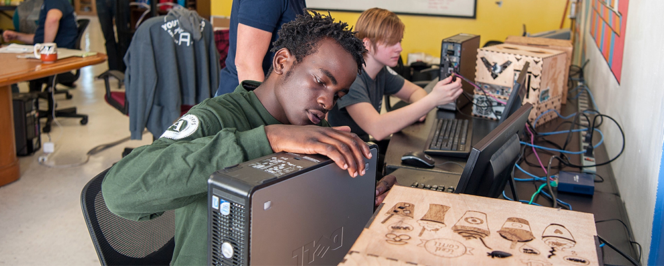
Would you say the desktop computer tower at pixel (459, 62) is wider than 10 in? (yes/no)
no
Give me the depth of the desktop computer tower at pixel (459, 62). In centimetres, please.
371.6
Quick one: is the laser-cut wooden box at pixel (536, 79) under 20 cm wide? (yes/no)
no
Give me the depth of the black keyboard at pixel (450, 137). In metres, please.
3.137
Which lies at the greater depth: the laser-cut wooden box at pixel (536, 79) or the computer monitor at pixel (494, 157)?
laser-cut wooden box
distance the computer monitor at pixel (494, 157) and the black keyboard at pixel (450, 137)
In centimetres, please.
93.5
